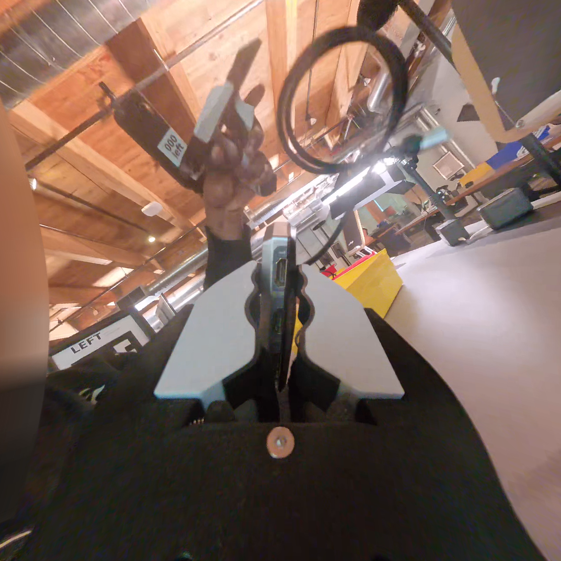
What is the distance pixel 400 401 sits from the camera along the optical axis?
6.2 cm

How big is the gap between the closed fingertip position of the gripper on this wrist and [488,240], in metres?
0.581

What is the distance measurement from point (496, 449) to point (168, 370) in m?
0.205

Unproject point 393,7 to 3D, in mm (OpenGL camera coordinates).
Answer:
(640, 1550, -1338)

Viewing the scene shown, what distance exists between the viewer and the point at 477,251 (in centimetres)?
48.5

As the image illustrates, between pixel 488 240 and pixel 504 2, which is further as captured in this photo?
pixel 488 240

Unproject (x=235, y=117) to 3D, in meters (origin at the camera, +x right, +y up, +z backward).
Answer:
(-0.052, 0.187, -0.270)

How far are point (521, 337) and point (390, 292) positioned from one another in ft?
1.090

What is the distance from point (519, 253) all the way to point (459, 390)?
29.4 cm

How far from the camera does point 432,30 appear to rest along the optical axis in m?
1.211

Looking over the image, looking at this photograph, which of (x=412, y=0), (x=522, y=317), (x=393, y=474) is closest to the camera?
(x=393, y=474)

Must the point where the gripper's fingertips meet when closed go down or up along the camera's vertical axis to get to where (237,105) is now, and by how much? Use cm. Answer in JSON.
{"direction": "up", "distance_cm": 19.0}

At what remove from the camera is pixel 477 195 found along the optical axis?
2447mm

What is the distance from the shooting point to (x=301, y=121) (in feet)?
14.690

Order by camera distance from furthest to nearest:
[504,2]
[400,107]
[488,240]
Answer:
[488,240]
[504,2]
[400,107]

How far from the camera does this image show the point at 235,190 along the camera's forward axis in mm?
272

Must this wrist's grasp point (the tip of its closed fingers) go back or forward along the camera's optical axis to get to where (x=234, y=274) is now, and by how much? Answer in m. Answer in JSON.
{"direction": "back", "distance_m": 0.031}

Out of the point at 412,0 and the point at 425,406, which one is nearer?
the point at 425,406

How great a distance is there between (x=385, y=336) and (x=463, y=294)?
0.368m

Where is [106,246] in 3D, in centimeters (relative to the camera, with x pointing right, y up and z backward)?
(-297.7, 58.2, -402.7)

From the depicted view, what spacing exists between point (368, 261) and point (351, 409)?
0.661 meters

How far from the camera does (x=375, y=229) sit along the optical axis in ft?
15.575

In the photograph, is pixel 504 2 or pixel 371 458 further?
pixel 504 2

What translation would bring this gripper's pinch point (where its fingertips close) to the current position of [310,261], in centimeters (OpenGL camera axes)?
(4.0, 1.7, -17.2)

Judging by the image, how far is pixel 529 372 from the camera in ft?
0.592

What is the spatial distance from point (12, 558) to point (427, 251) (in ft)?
3.239

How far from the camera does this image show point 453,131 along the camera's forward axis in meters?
4.715
